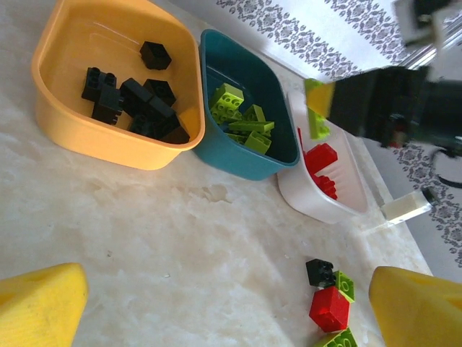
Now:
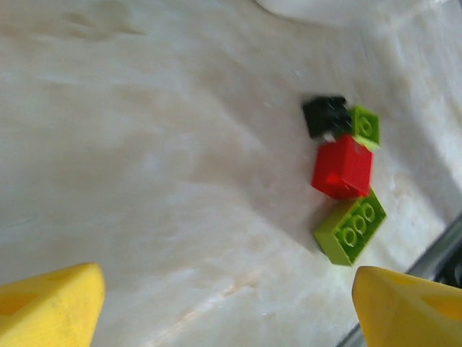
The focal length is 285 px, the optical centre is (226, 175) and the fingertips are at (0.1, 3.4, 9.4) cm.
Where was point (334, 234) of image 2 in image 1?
out of view
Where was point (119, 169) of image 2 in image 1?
[210, 266]
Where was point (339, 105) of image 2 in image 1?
[329, 268]
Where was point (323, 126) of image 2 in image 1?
[318, 278]
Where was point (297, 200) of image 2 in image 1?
[299, 322]
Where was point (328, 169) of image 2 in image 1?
[320, 305]
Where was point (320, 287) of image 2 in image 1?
out of view
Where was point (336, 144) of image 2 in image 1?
[326, 290]
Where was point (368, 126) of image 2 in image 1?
[346, 285]
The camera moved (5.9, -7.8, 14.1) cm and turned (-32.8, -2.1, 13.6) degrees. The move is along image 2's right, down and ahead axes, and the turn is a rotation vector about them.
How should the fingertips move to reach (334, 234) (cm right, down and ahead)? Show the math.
In image 1: out of view, so can't triangulate
Depth ≈ 21.8 cm
Right of the camera = (x − centre x) × depth ÷ focal length = (334 − 226) × 21.8 ÷ 285 = 8.3 cm
Down from the camera = (y − centre y) × depth ÷ focal length = (234 − 175) × 21.8 ÷ 285 = 4.5 cm
Offset = (right, down, depth) − fingertips = (8.3, 4.5, 21.8) − (0.1, 3.4, 9.4) = (8.2, 1.1, 12.4) cm
If I closed now, would that point be between the fingertips? no
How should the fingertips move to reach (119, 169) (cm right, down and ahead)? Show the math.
In image 1: (210, 266)
Lens distortion: small
Without the rotation = (210, 266) rotated by (32.8, 2.1, -13.6) degrees = (223, 100)
Parallax in x = 223 − 119 = 104 px
Pixels from centre = 223 − 226 = -3 px
Depth = (focal length × move right − pixels from centre × move ahead) ÷ parallax = (285 × 5.9 − (-3) × 14.1) ÷ 104 = (1681.5 − (-42.3)) ÷ 104 = 1723.8 ÷ 104 = 16.6 cm
Right of the camera = (x − centre x) × depth ÷ focal length = (119 − 226) × 16.6 ÷ 285 = -6.2 cm
Down from the camera = (y − centre y) × depth ÷ focal length = (169 − 175) × 16.6 ÷ 285 = -0.3 cm
Offset = (right, down, depth) − fingertips = (-6.2, -0.3, 16.6) − (0.1, 3.4, 9.4) = (-6.3, -3.7, 7.2) cm
If I closed now, would that point be between the fingertips? no
